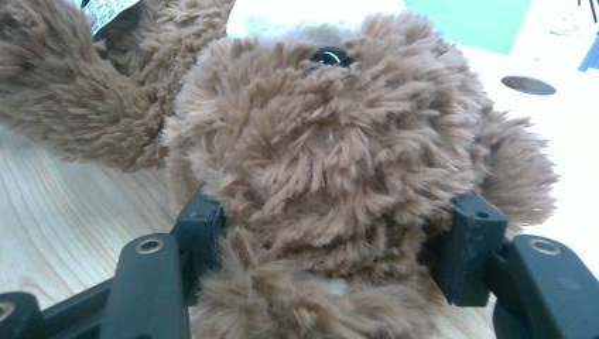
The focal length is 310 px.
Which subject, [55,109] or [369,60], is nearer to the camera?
[369,60]

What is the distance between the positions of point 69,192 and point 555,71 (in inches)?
19.26

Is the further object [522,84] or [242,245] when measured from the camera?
[522,84]

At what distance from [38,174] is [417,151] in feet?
0.78

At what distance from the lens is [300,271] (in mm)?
72

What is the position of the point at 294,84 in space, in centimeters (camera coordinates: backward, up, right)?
(-7.9, 2.2, -0.1)

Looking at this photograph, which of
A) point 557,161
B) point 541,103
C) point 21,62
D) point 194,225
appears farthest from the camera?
point 541,103

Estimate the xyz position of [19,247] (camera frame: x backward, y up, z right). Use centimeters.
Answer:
(-15.5, -4.0, -14.2)

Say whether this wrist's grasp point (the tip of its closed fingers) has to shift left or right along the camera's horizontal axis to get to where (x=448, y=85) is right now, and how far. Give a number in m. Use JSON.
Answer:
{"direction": "right", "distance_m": 0.030}

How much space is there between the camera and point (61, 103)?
0.14 meters

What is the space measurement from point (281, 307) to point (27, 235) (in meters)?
0.17

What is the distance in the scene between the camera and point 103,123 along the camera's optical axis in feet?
0.49

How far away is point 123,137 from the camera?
15.4cm

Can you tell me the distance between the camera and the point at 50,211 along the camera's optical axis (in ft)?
0.57

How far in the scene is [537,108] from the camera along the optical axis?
283mm

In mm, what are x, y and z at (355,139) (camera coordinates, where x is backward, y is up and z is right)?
(-73, 7, 14)

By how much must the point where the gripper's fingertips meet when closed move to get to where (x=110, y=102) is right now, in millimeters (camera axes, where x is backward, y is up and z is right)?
(-37, 41, -101)

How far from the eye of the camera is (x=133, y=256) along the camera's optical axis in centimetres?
6.5

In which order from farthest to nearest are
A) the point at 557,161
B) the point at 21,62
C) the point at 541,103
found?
the point at 541,103
the point at 557,161
the point at 21,62

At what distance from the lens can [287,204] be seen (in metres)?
0.07

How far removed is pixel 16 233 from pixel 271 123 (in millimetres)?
173

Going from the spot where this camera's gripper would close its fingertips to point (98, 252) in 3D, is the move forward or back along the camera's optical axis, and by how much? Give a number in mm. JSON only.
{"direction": "forward", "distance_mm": 42}

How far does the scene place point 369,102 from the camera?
76mm

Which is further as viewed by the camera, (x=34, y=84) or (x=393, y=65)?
(x=34, y=84)

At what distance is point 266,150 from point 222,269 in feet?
0.10

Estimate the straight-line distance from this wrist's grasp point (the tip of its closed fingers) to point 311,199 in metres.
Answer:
0.04

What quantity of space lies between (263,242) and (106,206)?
0.15 metres
